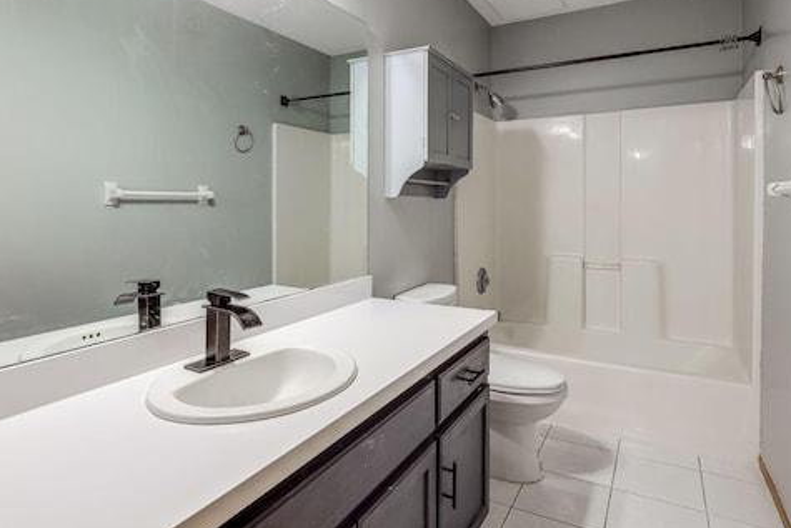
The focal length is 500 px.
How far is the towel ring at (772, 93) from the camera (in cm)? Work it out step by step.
Edge pixels: (778, 65), (778, 115)
Actual size ≈ 19.7 cm
Size in pixels = 115 − 65 = 50 px
Depth = focal length × actual size ÷ size in pixels = 500 × 19.7 ÷ 50 = 197.0 cm
